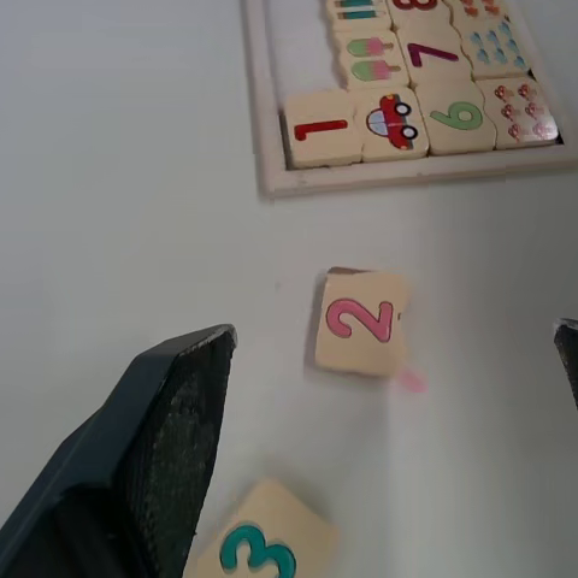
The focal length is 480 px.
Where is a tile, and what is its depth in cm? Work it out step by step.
Pixel: (360, 340)
Edge pixels: (358, 372), (369, 272)
Apparent span = sqrt((369 - 358)^2 + (372 - 272)^2) = 101 px
Real span: about 3.5 cm
Depth = focal length * real span / apparent span = 480 * 3.5 / 101 = 16.6 cm
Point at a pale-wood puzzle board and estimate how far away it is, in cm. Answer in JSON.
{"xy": [294, 59], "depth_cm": 20.6}
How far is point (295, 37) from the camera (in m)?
0.211
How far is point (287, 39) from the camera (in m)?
0.211
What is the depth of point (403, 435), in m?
0.144
